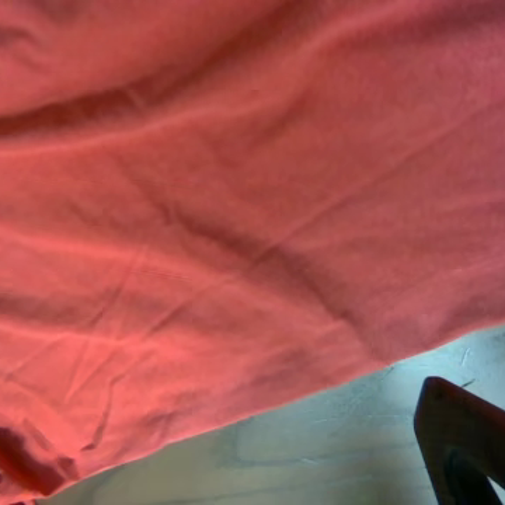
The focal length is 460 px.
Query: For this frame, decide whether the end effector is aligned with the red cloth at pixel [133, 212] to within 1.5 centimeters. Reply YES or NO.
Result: NO.
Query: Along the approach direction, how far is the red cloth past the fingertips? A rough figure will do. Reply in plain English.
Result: That'd be 13 centimeters.
